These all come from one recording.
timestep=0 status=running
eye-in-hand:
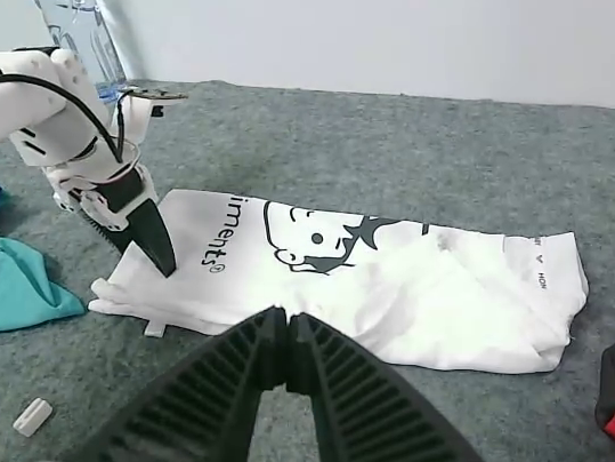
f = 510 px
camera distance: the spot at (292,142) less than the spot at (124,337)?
no
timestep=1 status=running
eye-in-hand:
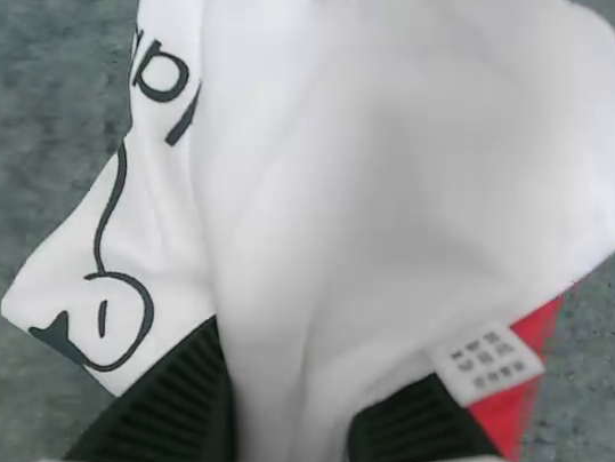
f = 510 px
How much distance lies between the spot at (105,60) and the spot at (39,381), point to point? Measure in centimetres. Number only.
15.7
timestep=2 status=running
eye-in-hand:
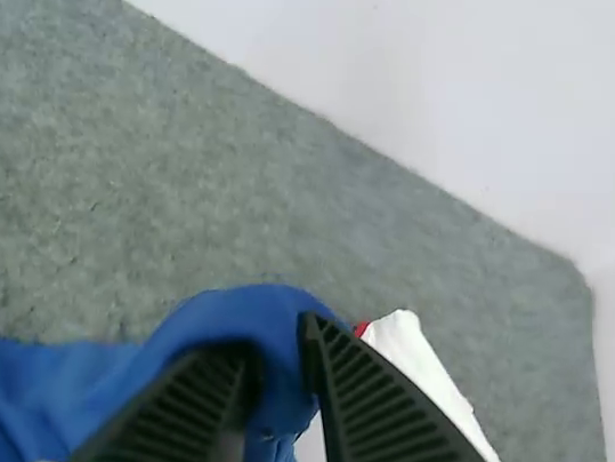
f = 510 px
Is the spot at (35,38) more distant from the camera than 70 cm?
no
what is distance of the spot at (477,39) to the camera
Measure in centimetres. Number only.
45.4
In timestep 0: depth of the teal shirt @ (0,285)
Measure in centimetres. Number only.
40.1
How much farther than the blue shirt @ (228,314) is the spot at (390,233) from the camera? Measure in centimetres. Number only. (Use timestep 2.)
40.0
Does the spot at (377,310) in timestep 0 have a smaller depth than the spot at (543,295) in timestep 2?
yes
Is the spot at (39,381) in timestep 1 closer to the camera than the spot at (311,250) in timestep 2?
yes
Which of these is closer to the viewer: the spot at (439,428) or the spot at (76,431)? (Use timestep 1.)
spot at (439,428)
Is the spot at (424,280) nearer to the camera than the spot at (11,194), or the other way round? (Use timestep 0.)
spot at (424,280)
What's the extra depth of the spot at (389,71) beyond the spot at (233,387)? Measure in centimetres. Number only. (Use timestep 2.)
39.4
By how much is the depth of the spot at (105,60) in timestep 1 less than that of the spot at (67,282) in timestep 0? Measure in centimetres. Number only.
16.1
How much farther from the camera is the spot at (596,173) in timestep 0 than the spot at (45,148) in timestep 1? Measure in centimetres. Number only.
19.1
